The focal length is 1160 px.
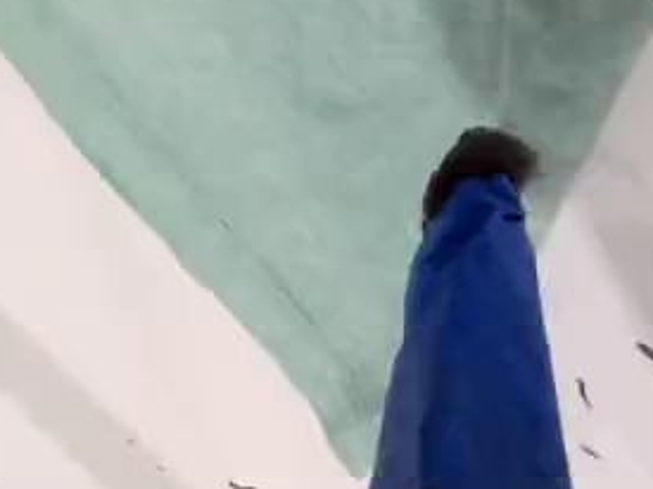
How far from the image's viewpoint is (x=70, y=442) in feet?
1.391

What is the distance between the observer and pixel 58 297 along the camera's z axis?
1.298 feet

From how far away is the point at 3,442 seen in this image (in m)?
0.441

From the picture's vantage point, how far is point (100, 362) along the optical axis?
399 mm

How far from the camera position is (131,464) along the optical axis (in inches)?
16.26

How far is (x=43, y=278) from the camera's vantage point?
0.395 metres

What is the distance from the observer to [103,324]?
0.391 metres

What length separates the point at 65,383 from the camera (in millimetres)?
412
